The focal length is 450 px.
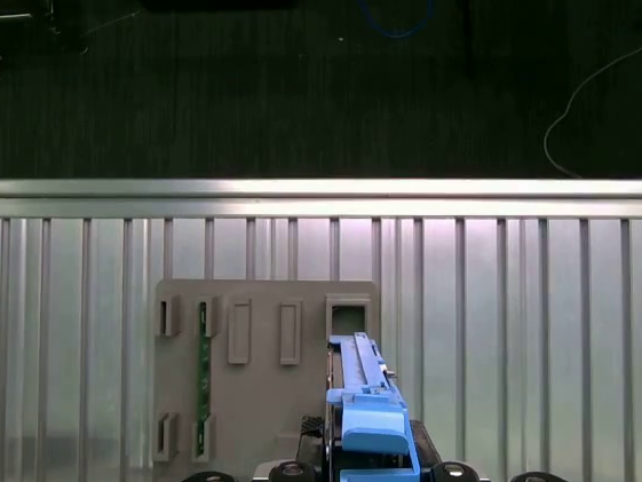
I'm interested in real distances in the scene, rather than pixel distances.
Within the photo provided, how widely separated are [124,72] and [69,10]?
23.5cm

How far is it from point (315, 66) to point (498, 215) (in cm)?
96.1

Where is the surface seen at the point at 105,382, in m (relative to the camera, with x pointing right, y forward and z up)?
(-0.204, 0.433, -0.135)

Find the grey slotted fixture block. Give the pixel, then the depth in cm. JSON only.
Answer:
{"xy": [261, 411], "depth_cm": 41.4}

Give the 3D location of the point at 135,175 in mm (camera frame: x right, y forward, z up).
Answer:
(-510, 1261, 180)

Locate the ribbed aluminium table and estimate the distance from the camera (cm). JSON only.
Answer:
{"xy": [541, 342], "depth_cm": 42.2}

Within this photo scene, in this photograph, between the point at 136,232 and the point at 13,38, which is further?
the point at 13,38

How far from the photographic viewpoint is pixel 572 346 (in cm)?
42.1

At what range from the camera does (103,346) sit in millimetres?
434

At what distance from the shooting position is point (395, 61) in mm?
1245

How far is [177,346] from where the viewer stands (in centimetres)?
42.1

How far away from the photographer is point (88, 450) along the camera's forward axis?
432 mm

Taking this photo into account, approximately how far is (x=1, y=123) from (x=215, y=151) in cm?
60.8

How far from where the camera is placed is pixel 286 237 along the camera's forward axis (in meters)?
0.432

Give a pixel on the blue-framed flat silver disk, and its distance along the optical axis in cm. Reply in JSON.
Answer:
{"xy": [370, 416], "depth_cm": 12.2}

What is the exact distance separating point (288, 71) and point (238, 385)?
1031 mm

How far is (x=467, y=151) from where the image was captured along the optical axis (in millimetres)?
1229

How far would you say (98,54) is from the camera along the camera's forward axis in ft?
4.178

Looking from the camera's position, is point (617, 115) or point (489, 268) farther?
point (617, 115)
